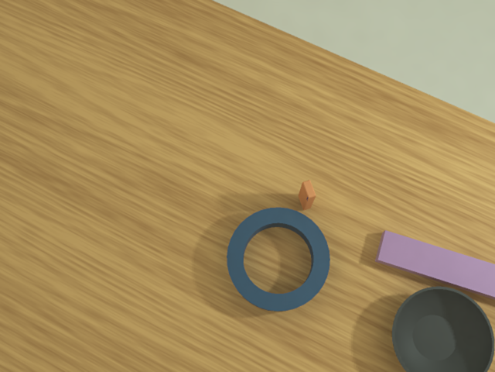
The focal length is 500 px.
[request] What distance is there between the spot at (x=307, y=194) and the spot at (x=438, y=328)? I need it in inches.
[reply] 8 inches
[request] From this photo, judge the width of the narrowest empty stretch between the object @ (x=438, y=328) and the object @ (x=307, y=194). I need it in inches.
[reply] 5 inches
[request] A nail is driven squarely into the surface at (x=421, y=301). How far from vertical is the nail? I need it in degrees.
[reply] 40 deg
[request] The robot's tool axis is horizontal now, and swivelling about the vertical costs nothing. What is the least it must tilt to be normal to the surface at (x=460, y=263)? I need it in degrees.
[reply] 90 deg
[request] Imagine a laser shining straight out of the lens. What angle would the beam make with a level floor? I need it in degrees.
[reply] 74 deg
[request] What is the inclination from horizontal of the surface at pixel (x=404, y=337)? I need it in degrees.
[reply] 34 deg
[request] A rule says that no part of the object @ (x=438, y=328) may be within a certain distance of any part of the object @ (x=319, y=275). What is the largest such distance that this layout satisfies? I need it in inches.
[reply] 3 inches
